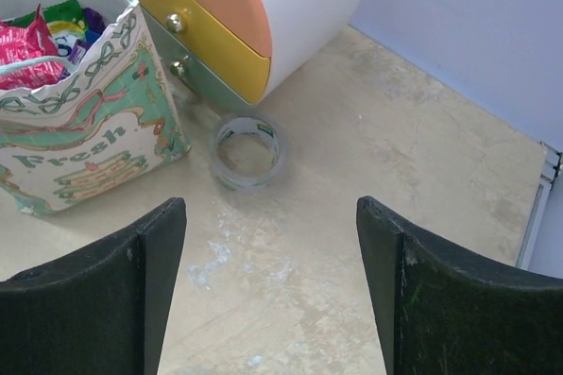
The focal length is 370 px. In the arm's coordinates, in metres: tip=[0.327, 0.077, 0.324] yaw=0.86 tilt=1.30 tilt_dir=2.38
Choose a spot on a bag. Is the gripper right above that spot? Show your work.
Bag: pixel (60, 143)
Where the gripper would land: (229, 283)
Gap right in the picture ≈ -0.135 m
Gap up in the picture ≈ 0.075 m
Picture right, in the arm's axes = (cos(yaw), sin(yaw)) = (cos(0.86), sin(0.86)) = (0.652, 0.758)
Picture up, in the arm's axes = (-sin(yaw), cos(yaw)) = (-0.758, 0.652)
Move = gap right × picture right + gap up × picture up = -0.135 × (0.652, 0.758) + 0.075 × (-0.758, 0.652) = (-0.145, -0.053) m
Target = tip + move = (0.327, 0.077) + (-0.145, -0.053) = (0.182, 0.024) m
Length of the move = √((-0.145)² + (-0.053)²) = 0.154 m
Lined up (within 0.02 m)? 0.154 ≥ 0.02, so no
